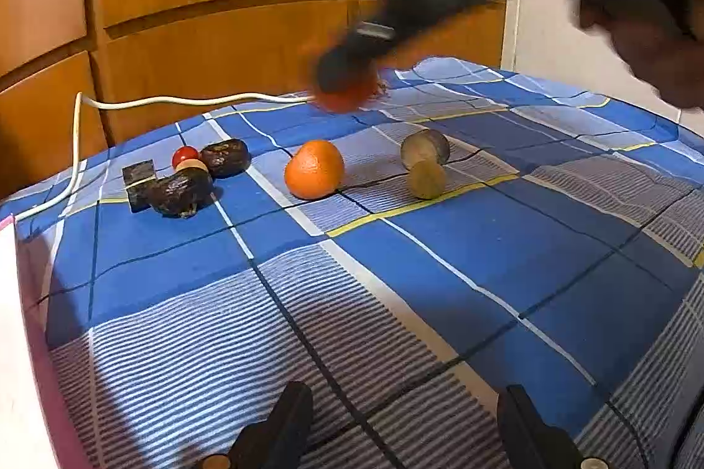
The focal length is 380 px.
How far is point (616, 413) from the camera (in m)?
0.124
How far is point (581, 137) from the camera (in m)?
0.392
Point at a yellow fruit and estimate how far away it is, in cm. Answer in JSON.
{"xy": [425, 180], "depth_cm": 23.6}
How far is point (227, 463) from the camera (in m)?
0.076
